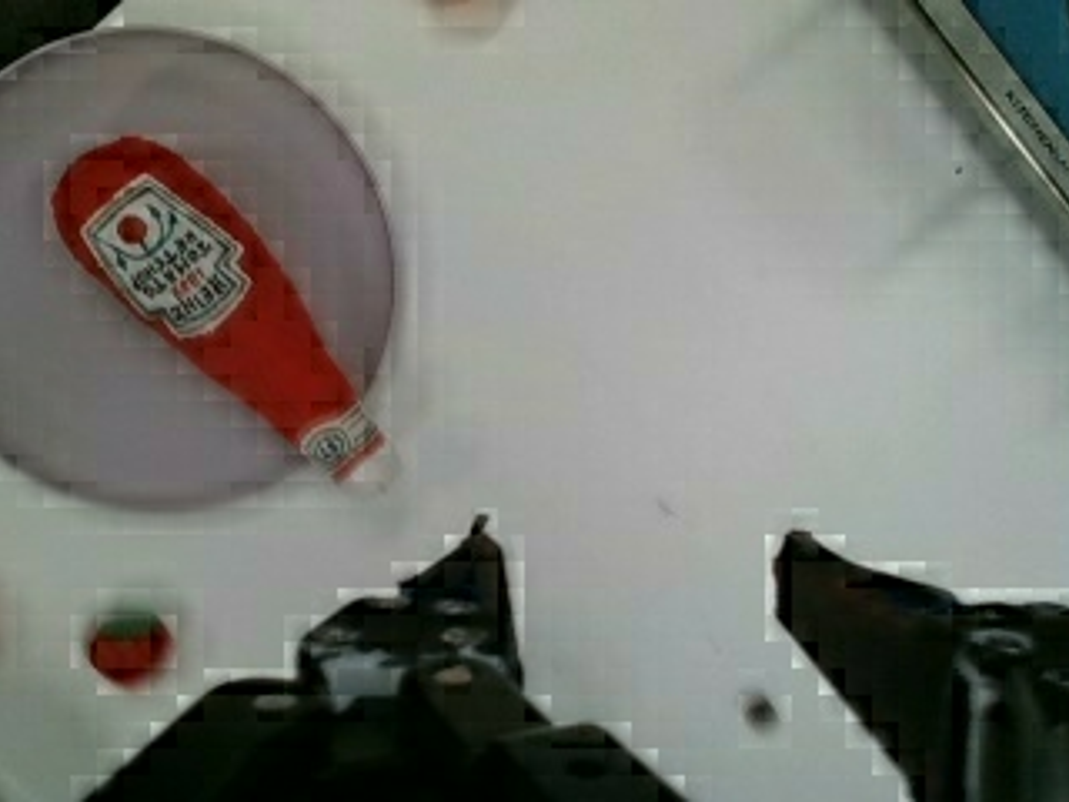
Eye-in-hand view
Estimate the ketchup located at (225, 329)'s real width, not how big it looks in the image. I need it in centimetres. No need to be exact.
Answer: 6 cm
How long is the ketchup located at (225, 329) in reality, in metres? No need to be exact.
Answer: 0.20 m
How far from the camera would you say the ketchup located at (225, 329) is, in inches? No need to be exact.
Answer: 19 in
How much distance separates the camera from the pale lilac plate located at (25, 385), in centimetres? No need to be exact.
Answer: 53 cm
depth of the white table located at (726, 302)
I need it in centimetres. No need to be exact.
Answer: 53 cm
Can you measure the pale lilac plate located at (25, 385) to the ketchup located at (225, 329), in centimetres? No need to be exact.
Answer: 12 cm
